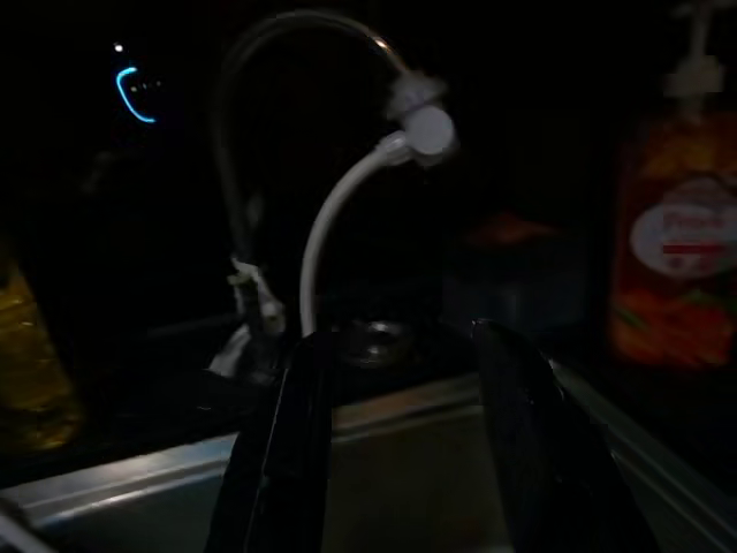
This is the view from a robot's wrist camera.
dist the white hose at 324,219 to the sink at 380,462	9.1 inches
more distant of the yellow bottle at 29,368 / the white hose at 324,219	the yellow bottle
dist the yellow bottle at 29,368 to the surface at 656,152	20.7 inches
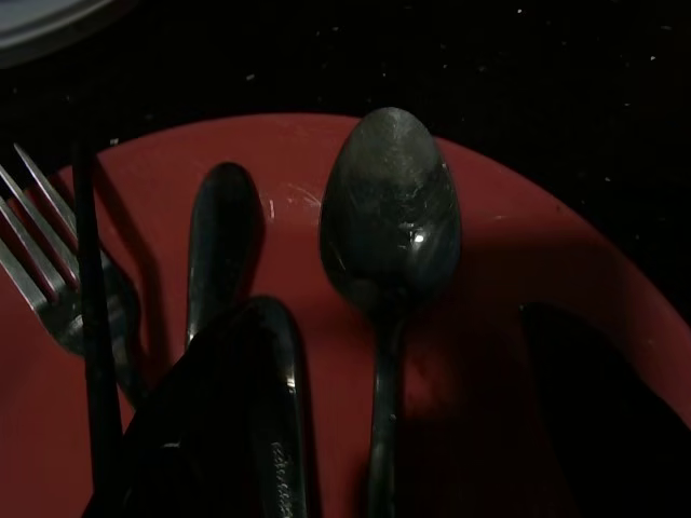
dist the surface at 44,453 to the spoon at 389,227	3.8 inches
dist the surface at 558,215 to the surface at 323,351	2.9 inches
